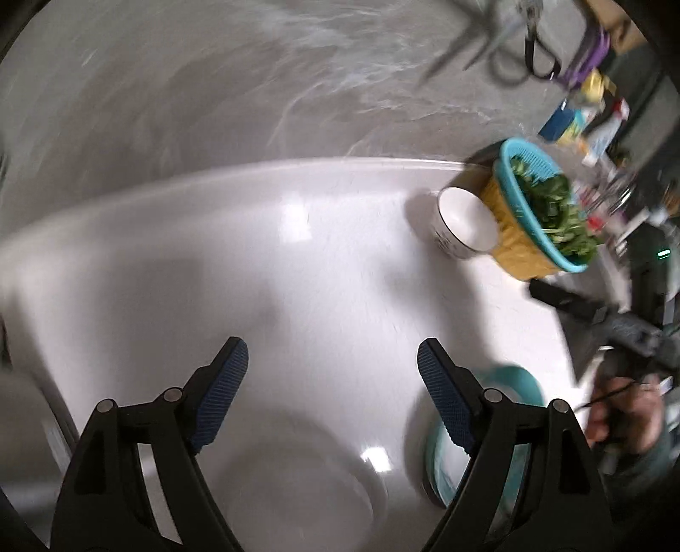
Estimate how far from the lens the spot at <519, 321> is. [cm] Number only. 33.4
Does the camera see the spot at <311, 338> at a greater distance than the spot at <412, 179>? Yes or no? No
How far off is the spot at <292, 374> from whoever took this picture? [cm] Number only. 25.1
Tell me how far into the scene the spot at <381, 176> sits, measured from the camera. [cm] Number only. 34.9
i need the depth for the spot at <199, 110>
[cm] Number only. 18.8
